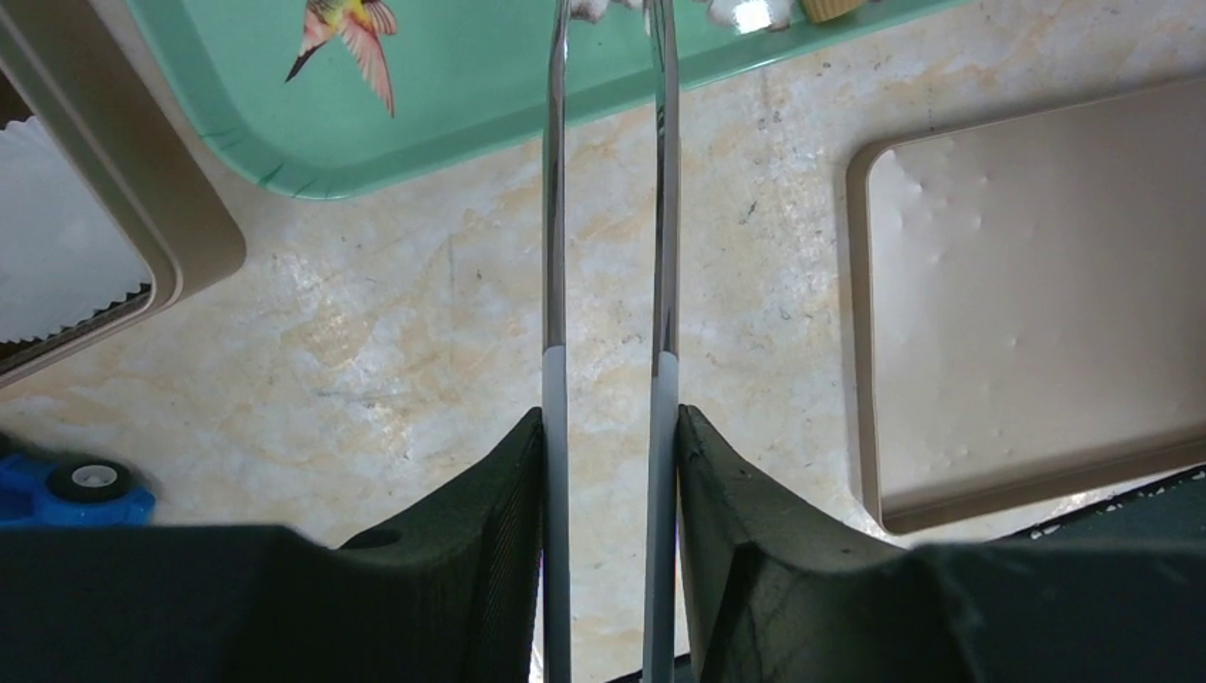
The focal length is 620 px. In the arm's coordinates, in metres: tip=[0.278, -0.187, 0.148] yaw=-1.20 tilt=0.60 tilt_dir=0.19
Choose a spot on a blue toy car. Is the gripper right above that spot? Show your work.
Blue toy car: pixel (81, 494)
Going straight down, the gripper lands at: (577, 304)
Offset right in the image ≈ -0.208 m
Offset up in the image ≈ -0.071 m
Image right, in the arm's axes = (cos(yaw), sin(yaw)) = (cos(-1.20), sin(-1.20)) = (0.362, -0.932)
Image up, in the arm's axes = (-sin(yaw), cos(yaw)) = (0.932, 0.362)
Move = offset right * image right + offset up * image up = -0.208 * (0.362, -0.932) + (-0.071) * (0.932, 0.362) = (-0.141, 0.168) m
Target = tip + move = (0.278, -0.187) + (-0.141, 0.168) = (0.137, -0.019) m
Distance to move = sqrt((-0.141)^2 + 0.168^2) = 0.219 m
Lined up (within 0.02 m)? 0.219 >= 0.02, so no
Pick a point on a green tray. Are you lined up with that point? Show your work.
Green tray: pixel (307, 134)
Going straight down, the gripper lands at: (577, 304)
Offset right in the image ≈ -0.104 m
Offset up in the image ≈ 0.070 m
Image right, in the arm's axes = (cos(yaw), sin(yaw)) = (cos(-1.20), sin(-1.20)) = (0.362, -0.932)
Image up, in the arm's axes = (-sin(yaw), cos(yaw)) = (0.932, 0.362)
Move = offset right * image right + offset up * image up = -0.104 * (0.362, -0.932) + 0.070 * (0.932, 0.362) = (0.028, 0.122) m
Target = tip + move = (0.278, -0.187) + (0.028, 0.122) = (0.306, -0.065) m
Distance to move = sqrt(0.028^2 + 0.122^2) = 0.125 m
Lined up (within 0.02 m)? 0.125 >= 0.02, so no
